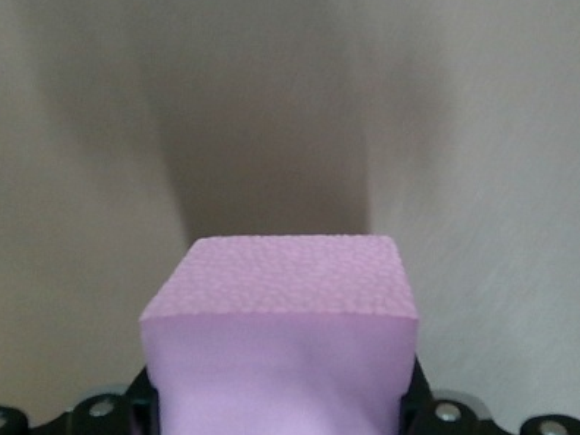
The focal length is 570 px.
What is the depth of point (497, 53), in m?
0.190
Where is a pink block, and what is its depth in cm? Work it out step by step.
Location: (280, 339)
Edges: (150, 372), (410, 372)
Size in pixels = 410 − 150 = 260 px
Actual size ≈ 5.7 cm
Depth = focal length × actual size / size in pixels = 570 × 5.7 / 260 = 12.5 cm
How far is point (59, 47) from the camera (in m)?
0.205
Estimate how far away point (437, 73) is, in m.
0.194
